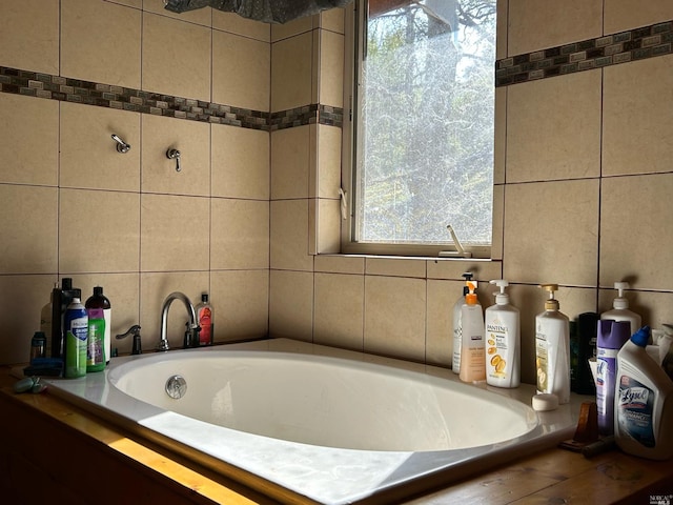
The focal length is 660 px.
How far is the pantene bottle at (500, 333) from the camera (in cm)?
194.1
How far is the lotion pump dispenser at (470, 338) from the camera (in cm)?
202.3
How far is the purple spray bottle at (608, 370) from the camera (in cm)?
156.4
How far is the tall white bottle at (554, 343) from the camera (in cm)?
177.2
